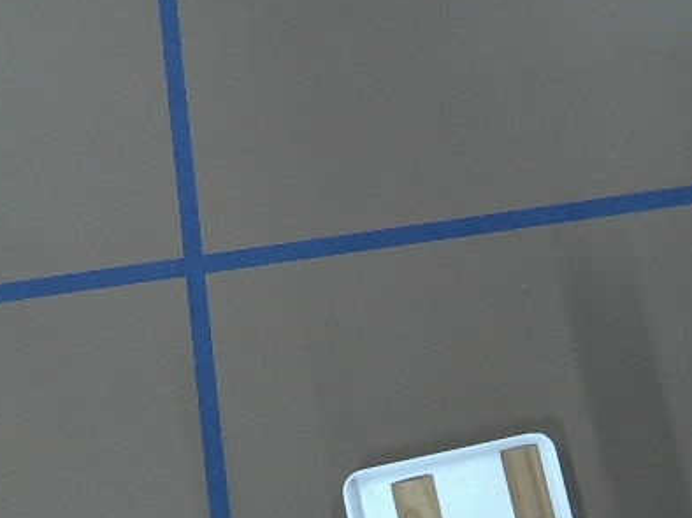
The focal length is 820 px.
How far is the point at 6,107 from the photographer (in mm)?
454

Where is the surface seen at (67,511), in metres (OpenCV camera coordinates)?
(-0.137, 0.125, 0.410)

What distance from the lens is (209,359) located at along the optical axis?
41.9 cm

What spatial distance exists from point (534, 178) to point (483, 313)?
0.250 feet

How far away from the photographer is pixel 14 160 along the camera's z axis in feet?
1.470

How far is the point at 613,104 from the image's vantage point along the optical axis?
1.399 feet

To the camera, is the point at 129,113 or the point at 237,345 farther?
the point at 129,113

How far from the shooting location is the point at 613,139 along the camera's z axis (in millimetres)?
423

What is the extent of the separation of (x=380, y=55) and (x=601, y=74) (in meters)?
0.119

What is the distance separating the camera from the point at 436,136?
43.1 centimetres

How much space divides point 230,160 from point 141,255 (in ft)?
0.223

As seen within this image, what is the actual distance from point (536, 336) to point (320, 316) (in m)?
0.110

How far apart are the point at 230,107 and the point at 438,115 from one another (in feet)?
0.364

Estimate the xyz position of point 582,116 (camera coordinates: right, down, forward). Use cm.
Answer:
(12.5, -7.5, 42.7)

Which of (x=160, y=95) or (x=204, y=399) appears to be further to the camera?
(x=160, y=95)

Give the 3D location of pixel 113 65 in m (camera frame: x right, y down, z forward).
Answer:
(-0.126, -0.105, 0.454)

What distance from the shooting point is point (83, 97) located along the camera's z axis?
0.452m

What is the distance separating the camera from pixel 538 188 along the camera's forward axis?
0.421 metres

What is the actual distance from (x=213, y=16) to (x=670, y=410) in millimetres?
317

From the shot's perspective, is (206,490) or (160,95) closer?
(206,490)

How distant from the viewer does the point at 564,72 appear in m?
0.432
